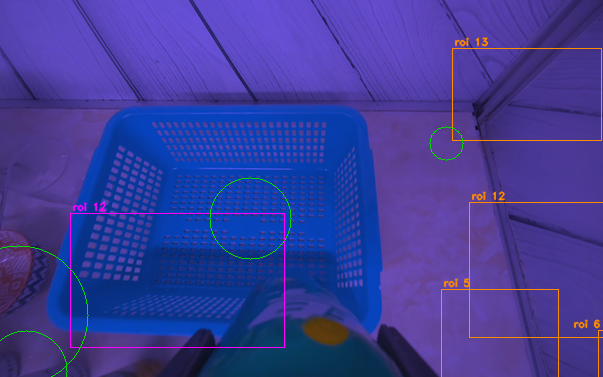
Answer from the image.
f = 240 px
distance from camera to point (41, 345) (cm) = 31.3
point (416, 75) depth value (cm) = 38.3
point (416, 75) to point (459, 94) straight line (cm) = 9.9
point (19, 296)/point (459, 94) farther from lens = point (459, 94)
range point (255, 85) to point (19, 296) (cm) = 43.1
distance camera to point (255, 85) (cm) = 42.6
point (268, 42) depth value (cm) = 35.4
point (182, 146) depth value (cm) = 36.7
